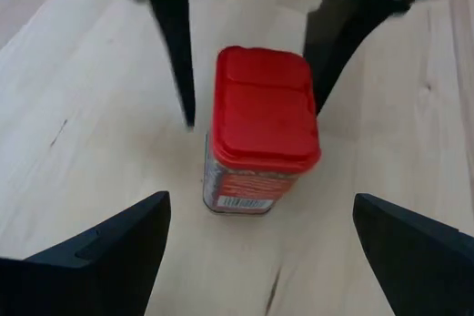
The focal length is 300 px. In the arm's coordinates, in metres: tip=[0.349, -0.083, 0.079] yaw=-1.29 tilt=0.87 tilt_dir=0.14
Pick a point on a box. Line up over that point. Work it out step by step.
Box: pixel (260, 125)
Spot straight below the gripper: (222, 251)
Offset right in the picture ≈ 0.003 m
Offset up in the picture ≈ 0.037 m
Picture right, in the arm's axes = (cos(yaw), sin(yaw)) = (cos(-1.29), sin(-1.29)) = (0.277, -0.961)
Picture up, in the arm's axes = (-sin(yaw), cos(yaw)) = (0.961, 0.277)
Move = offset right * picture right + offset up * picture up = 0.003 * (0.277, -0.961) + 0.037 * (0.961, 0.277) = (0.036, 0.007) m
Target = tip + move = (0.349, -0.083) + (0.036, 0.007) = (0.385, -0.076) m
Distance to move = sqrt(0.036^2 + 0.007^2) = 0.037 m
Lined up to begin with (within 0.02 m)? 0.037 >= 0.02, so no
